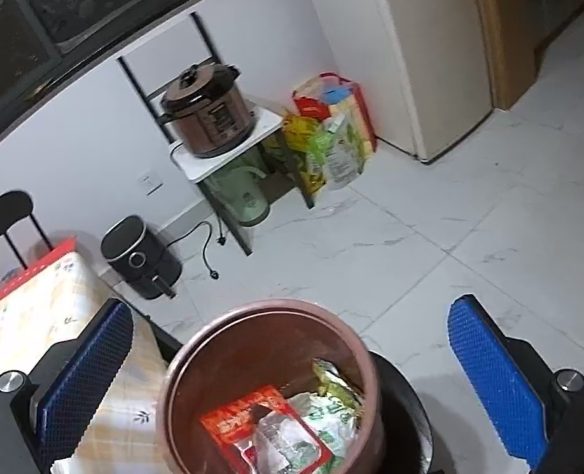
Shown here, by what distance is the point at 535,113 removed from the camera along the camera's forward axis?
4.732ft

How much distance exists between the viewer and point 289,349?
20.39 inches

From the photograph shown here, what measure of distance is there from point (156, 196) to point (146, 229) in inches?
9.51

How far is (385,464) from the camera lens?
1.719 ft

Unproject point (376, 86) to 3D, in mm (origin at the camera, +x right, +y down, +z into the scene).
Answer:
(335, -580, 1423)

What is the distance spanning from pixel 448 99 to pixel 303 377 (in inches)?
48.54

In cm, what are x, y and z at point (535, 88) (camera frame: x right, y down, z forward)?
(119.9, -68.6, 153.8)

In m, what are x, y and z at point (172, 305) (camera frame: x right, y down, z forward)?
(-0.486, 0.290, 1.537)

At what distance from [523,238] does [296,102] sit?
1112mm

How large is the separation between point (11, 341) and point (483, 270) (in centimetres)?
124.3

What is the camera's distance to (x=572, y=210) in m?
1.094

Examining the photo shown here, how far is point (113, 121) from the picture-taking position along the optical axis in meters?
1.396

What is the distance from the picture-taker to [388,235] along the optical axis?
4.499 feet

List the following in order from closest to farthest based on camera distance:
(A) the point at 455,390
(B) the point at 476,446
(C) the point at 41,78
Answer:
(B) the point at 476,446 → (A) the point at 455,390 → (C) the point at 41,78

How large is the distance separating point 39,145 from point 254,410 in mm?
1351

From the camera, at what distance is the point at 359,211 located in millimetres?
1502

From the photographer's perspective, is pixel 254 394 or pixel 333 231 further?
pixel 333 231

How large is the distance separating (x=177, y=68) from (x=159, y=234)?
75.9cm

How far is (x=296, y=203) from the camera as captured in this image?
1.667 m

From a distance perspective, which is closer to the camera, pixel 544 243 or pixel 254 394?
pixel 254 394

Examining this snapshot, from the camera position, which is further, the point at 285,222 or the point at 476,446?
the point at 285,222

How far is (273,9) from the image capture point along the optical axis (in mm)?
1457

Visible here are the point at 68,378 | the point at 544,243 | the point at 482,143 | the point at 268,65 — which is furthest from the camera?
the point at 268,65
